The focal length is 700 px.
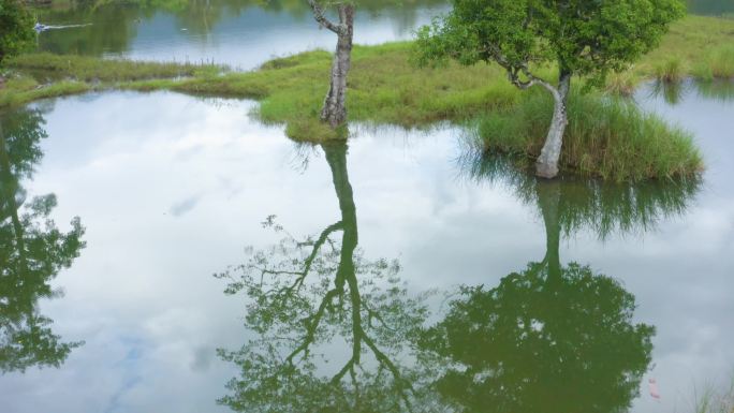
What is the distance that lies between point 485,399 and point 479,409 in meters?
0.15

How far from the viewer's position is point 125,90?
19.7 metres

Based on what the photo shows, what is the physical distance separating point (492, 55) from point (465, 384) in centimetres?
593

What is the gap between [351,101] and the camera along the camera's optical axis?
16.2m

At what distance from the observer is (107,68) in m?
22.4

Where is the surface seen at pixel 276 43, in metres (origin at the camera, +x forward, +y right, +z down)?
(28.72, -3.70, -6.65)

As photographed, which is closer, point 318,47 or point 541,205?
point 541,205

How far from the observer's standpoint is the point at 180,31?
31938 mm

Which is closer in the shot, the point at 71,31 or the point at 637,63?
the point at 637,63

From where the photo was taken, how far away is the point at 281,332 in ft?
24.7

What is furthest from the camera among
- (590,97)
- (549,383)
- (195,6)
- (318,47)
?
(195,6)

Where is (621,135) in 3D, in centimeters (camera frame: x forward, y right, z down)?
(1108, 401, -111)

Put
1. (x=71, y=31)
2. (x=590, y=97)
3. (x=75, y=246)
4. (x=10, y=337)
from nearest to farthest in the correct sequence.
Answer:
(x=10, y=337), (x=75, y=246), (x=590, y=97), (x=71, y=31)

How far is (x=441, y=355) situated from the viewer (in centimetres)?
691

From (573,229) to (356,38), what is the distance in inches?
783

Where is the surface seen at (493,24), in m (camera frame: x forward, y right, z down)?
(10.12, 1.81, -2.62)

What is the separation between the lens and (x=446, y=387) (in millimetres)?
6398

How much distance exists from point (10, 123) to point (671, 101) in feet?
50.0

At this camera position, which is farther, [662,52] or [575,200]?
[662,52]

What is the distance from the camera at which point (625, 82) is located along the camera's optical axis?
643 inches

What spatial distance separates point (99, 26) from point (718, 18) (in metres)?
25.9

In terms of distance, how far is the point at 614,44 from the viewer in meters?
9.74

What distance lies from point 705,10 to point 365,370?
2899 centimetres
